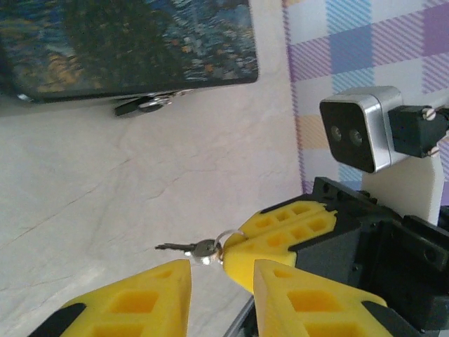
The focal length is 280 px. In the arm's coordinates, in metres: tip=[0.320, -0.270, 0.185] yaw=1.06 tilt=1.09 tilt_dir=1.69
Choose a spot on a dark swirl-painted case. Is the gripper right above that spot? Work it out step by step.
Dark swirl-painted case: pixel (67, 49)
Where the gripper would land: (14, 236)
Offset right in the picture ≈ -0.017 m, after correcting for the viewing angle (in raw pixels, the point is right of the landing spot)
Offset up in the picture ≈ 0.095 m
Picture right, in the arm's axes = (cos(yaw), sin(yaw)) = (cos(1.06), sin(1.06)) = (0.489, 0.872)
Picture up, in the arm's axes = (-sin(yaw), cos(yaw)) = (-0.872, 0.489)
Move = offset right × picture right + offset up × picture up = -0.017 × (0.489, 0.872) + 0.095 × (-0.872, 0.489) = (-0.091, 0.032) m
Goal = tip + move = (0.320, -0.270) + (-0.091, 0.032) = (0.229, -0.238) m
Length of the move = √((-0.091)² + 0.032²) = 0.096 m
Lined up (within 0.02 m)? 0.096 ≥ 0.02, so no
